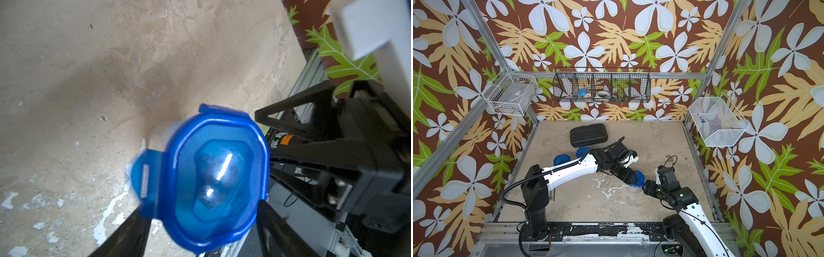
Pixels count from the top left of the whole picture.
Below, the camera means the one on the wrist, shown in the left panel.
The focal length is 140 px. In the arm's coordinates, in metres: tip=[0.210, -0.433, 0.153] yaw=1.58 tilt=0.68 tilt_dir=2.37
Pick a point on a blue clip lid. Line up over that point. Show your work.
Blue clip lid: at (213, 178)
Where the gripper would land: (204, 208)
Offset right in the picture ≈ 0.003 m
Offset up in the picture ≈ 0.021 m
Picture right, in the arm's axes = (cos(yaw), sin(yaw)) = (cos(1.58), sin(1.58)) = (-0.009, 1.000)
Picture up, in the arm's axes = (-sin(yaw), cos(yaw)) = (-1.000, -0.009)
Move = offset right · picture right + offset up · picture up = 0.003 · (-0.009, 1.000) + 0.021 · (-1.000, -0.009) = (-0.021, 0.003) m
New position = tip + move = (0.210, -0.433) + (-0.021, 0.003) = (0.189, -0.430) m
Length of the move = √((-0.021)² + 0.003²) = 0.021 m
Lined up to begin with (within 0.02 m)? 0.021 ≥ 0.02, so no
